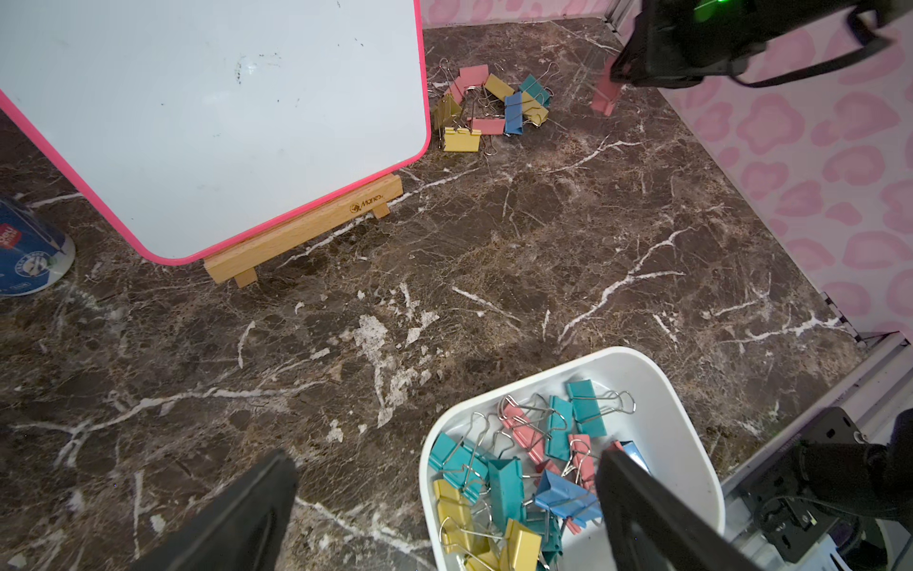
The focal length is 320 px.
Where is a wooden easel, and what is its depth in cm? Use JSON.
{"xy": [305, 231], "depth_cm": 29.6}
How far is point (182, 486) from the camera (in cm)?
25.2
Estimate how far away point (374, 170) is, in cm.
32.7
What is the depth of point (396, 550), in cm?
26.4
